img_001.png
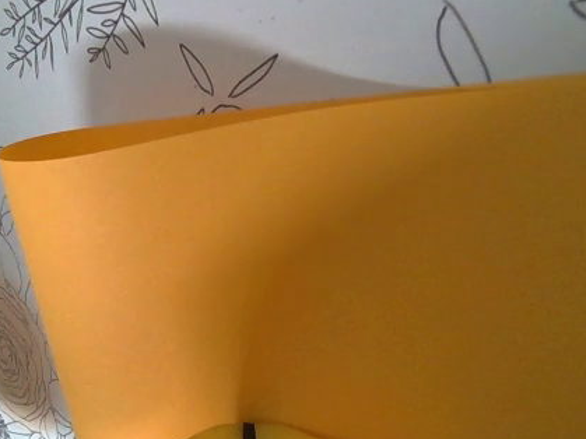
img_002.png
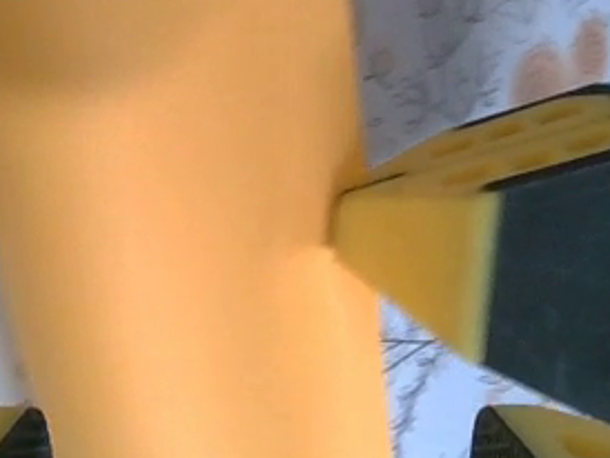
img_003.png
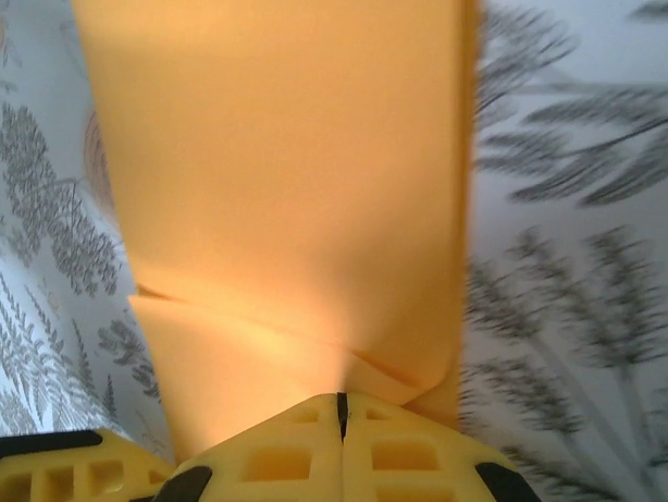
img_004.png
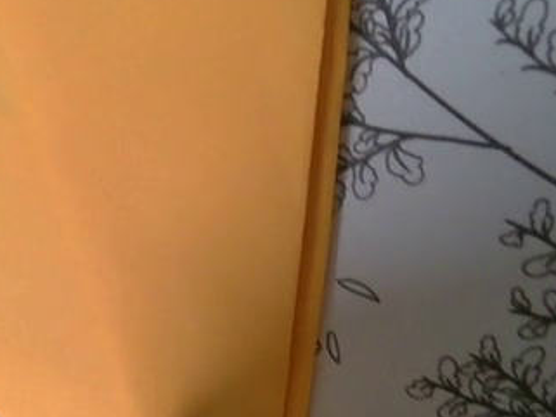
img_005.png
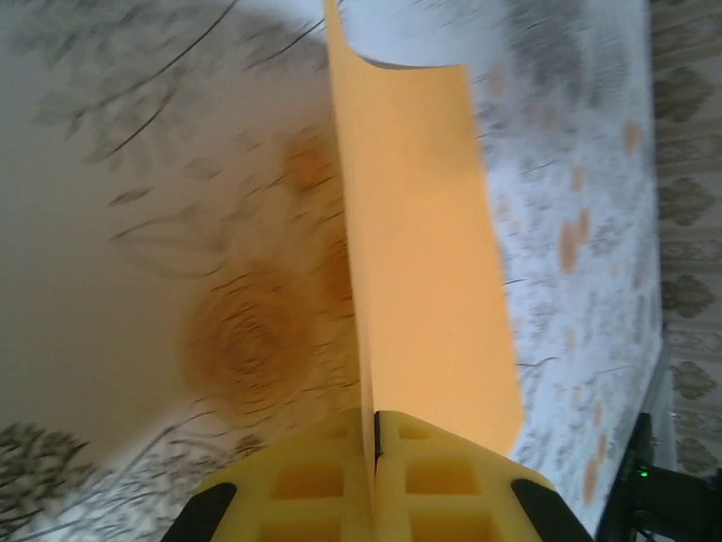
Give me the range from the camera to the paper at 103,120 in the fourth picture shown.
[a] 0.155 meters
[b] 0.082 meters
b
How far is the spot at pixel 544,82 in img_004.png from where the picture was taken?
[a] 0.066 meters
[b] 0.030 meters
a
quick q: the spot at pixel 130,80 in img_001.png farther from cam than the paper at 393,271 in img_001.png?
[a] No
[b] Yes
b
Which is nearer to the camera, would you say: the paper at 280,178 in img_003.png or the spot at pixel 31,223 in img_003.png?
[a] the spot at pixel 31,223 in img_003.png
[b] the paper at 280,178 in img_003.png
b
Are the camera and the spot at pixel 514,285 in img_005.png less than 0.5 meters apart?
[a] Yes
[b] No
a
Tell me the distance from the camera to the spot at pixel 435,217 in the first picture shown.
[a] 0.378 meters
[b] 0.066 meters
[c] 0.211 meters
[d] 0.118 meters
b
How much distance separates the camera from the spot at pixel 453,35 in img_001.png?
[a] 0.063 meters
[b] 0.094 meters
a
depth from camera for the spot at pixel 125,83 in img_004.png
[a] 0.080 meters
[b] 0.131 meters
a
